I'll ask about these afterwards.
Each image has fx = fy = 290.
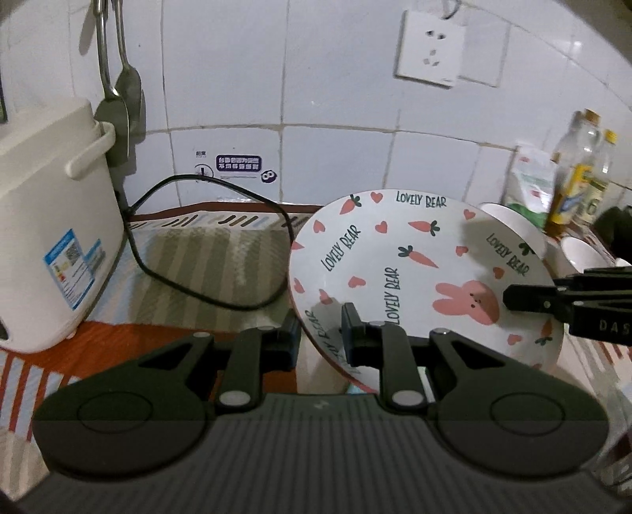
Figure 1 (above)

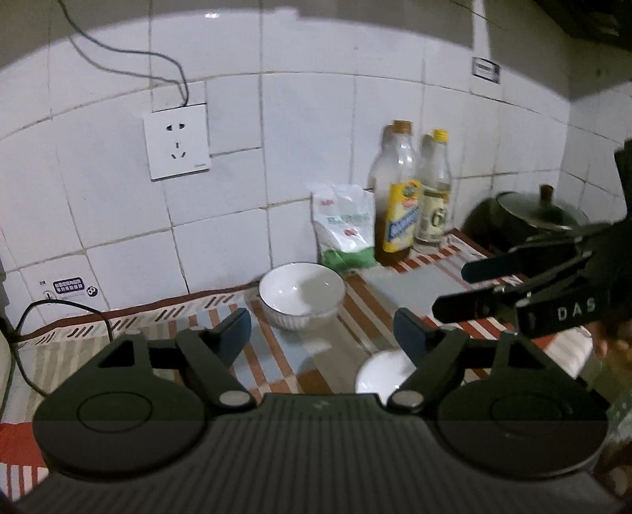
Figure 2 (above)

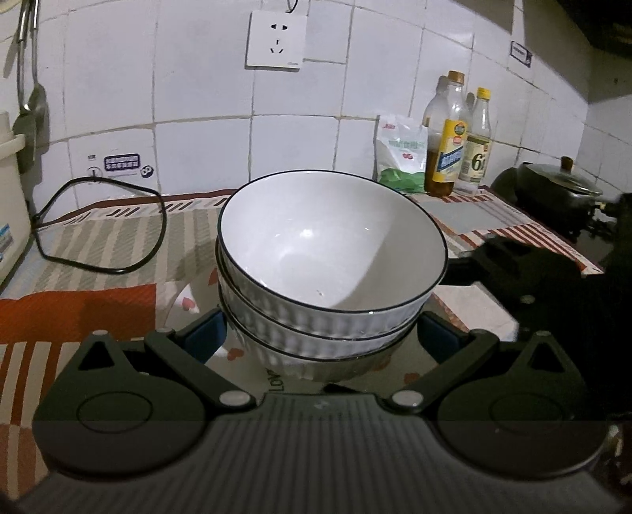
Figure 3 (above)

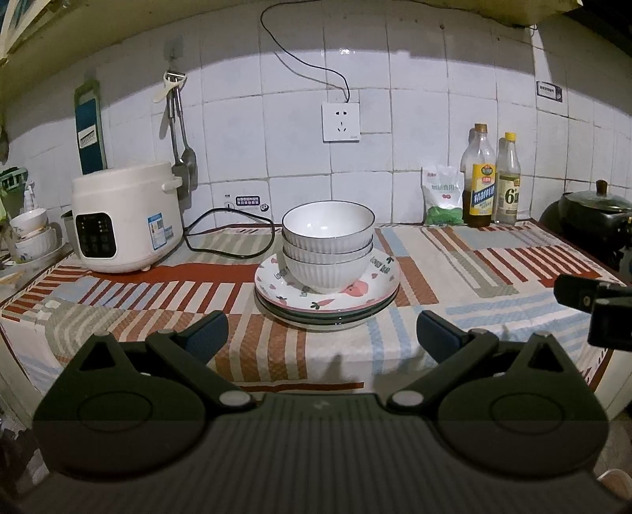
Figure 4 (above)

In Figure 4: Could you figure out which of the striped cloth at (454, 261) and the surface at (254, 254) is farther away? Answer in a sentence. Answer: Checking the striped cloth at (454, 261) against the surface at (254, 254), the farther from the camera turns out to be the surface at (254, 254).
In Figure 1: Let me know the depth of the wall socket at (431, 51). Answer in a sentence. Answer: From the lens, the wall socket at (431, 51) is about 29.4 cm away.
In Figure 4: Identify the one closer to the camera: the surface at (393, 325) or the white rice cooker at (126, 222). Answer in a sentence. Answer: Looking at the surface at (393, 325) and the white rice cooker at (126, 222), the camera sits closer to the surface at (393, 325).
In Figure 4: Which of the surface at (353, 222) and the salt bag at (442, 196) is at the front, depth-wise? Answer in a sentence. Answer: Weighing the surface at (353, 222) against the salt bag at (442, 196) for camera distance, the nearer is the surface at (353, 222).
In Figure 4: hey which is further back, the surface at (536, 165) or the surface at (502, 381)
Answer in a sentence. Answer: Between the surface at (502, 381) and the surface at (536, 165), the one that lies farther from the camera is the surface at (536, 165).
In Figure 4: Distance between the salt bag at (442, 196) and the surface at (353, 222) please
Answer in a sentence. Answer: The vector from the salt bag at (442, 196) to the surface at (353, 222) has a length of 38.3 cm.
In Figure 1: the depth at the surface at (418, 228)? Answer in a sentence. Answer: The distance between the lens and the surface at (418, 228) is 23.9 cm.
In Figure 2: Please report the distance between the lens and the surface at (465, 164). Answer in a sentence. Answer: The camera is separated from the surface at (465, 164) by 61.4 cm.
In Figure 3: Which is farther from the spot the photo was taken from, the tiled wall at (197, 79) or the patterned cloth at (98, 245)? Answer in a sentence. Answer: Given the tiled wall at (197, 79) and the patterned cloth at (98, 245), the farther one from the lens is the tiled wall.
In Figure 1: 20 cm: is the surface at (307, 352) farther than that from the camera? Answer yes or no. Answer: Yes
